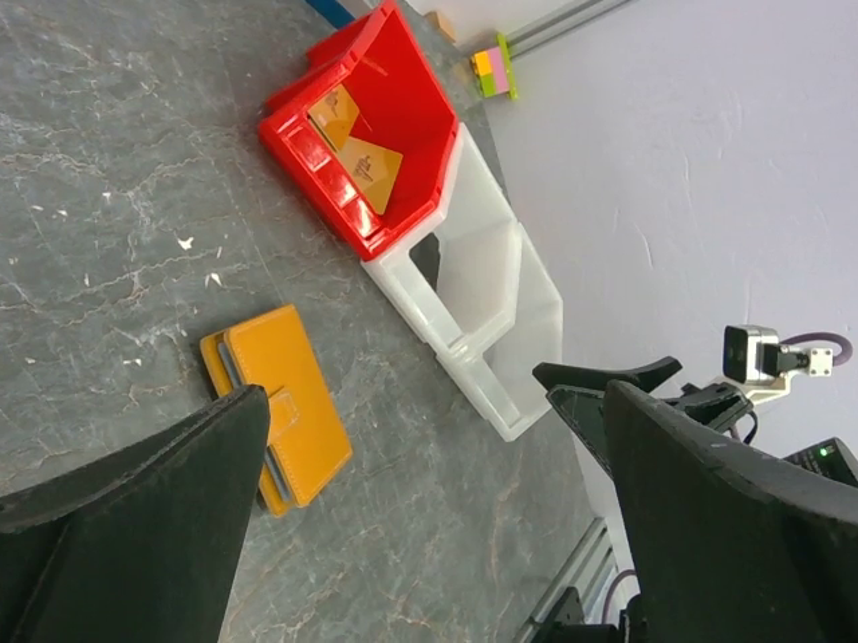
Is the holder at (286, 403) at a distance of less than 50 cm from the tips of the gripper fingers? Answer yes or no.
yes

